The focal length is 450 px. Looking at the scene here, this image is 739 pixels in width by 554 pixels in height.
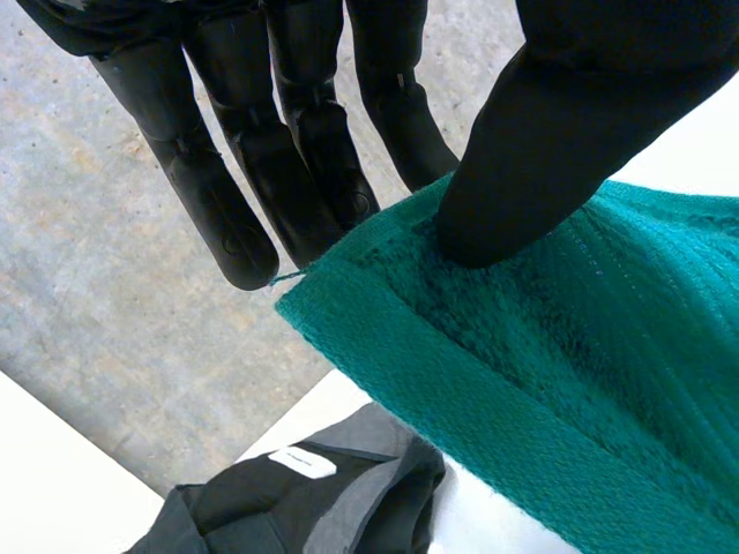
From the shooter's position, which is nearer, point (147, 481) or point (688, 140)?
point (688, 140)

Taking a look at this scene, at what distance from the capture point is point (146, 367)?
622mm

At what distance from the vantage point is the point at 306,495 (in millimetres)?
324

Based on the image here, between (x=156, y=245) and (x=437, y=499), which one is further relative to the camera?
(x=156, y=245)

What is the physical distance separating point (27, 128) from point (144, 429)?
41.9cm

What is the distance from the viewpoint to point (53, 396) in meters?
0.600

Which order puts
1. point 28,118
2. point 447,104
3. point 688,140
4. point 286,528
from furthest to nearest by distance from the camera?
1. point 447,104
2. point 28,118
3. point 688,140
4. point 286,528

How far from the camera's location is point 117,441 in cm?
62.6

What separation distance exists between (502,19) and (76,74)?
594 mm

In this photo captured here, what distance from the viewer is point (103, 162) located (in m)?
0.577

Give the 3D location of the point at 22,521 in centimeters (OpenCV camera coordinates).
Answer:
(-36.8, 25.4, 47.6)

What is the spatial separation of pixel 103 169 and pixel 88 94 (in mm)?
93

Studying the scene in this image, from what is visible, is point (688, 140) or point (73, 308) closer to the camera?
point (688, 140)

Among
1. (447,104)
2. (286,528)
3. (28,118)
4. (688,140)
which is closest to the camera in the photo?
(286,528)

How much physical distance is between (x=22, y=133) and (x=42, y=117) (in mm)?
31

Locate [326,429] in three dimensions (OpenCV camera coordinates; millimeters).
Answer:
(-35, 118, 359)

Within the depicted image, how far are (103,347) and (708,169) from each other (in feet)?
2.354

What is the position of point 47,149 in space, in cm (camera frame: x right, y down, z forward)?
(-40.3, -16.4, 56.1)

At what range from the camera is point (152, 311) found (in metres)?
0.615

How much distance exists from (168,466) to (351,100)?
1.923 feet

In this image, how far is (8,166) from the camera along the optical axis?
0.554 m

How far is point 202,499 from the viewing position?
372 mm

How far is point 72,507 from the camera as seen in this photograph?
530 millimetres
